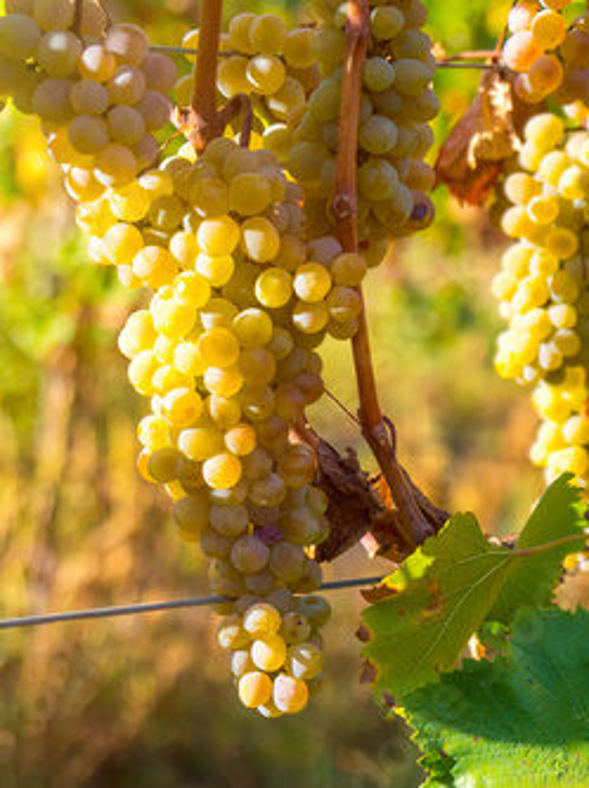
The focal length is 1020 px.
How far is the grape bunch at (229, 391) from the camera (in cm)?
55.2
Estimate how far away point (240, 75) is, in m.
0.612
